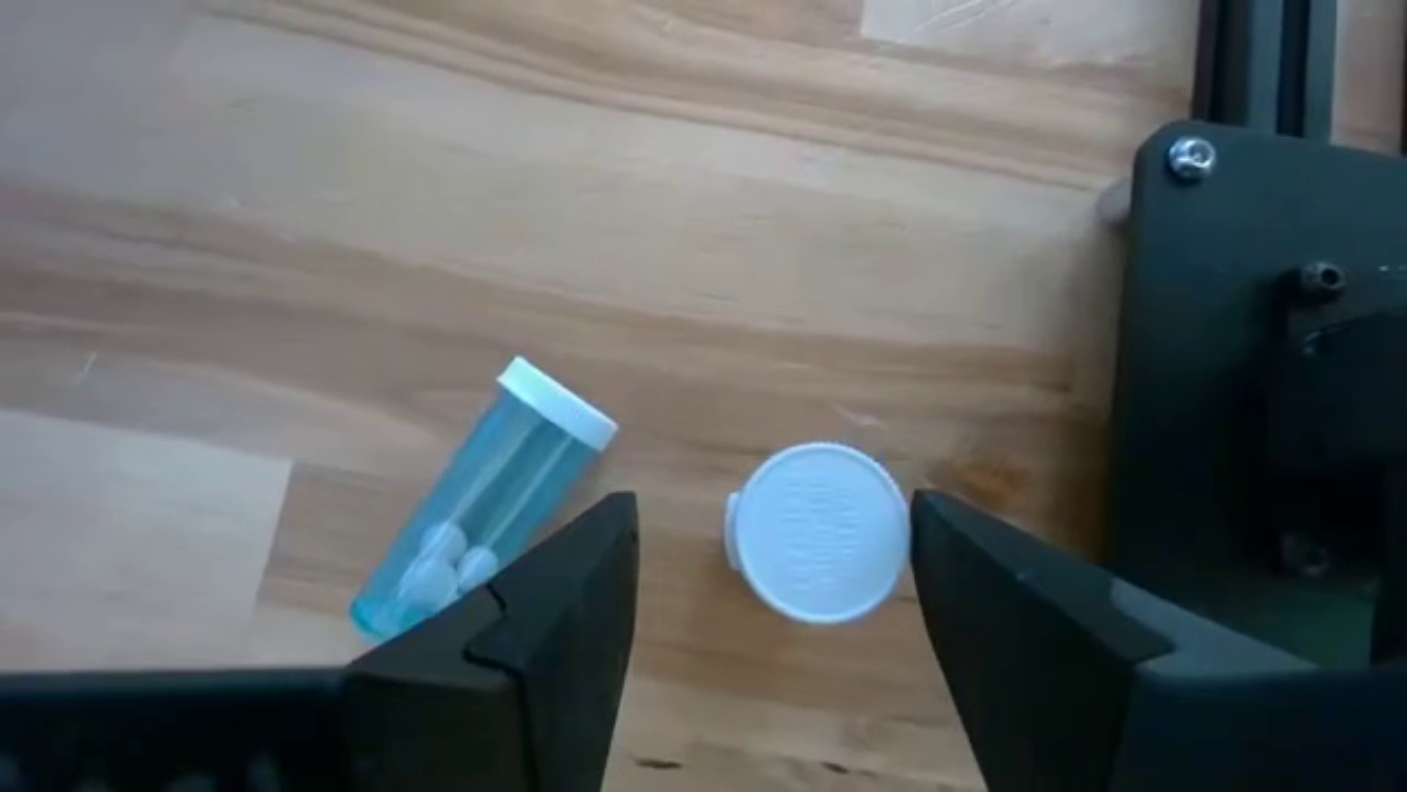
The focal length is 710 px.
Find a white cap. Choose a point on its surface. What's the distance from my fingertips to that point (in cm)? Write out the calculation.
Where the fingertips would meet: at (787, 518), depth ≈ 10.9 cm
White cap: at (818, 509), depth ≈ 10.3 cm
Ahead = object depth - fingertip depth = 10.3 - 10.9 = -0.6 cm
Right of the fingertips ≈ 0.4 cm
Down from the fingertips ≈ -0.2 cm
Straight-line distance = √(ahead² + right² + down²) = √((-0.6)² + 0.4² + (-0.2)²) = 0.7 cm
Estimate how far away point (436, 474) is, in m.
0.161
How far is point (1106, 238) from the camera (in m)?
0.175
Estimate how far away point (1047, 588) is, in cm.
7.2
